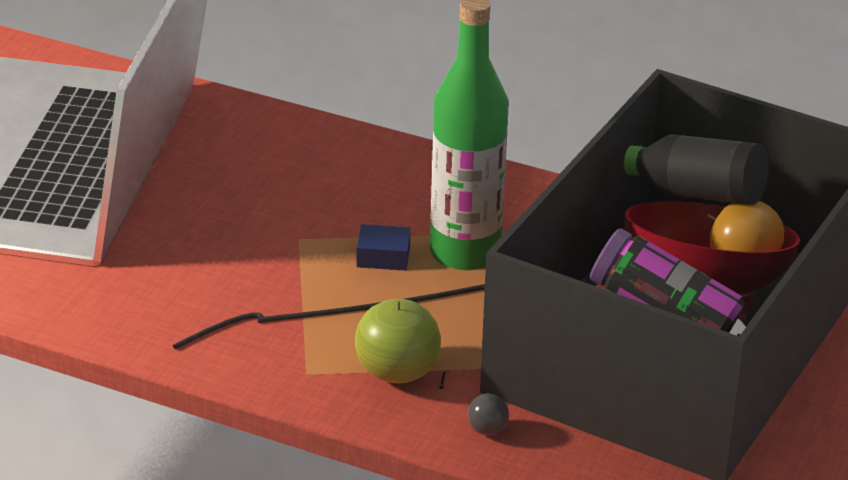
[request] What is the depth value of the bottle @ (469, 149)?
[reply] 7.7 ft
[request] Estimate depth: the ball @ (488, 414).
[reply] 7.2 ft
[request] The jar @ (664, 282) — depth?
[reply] 7.0 ft
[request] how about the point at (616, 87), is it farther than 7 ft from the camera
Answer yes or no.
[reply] Yes
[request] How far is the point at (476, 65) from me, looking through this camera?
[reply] 7.6 ft
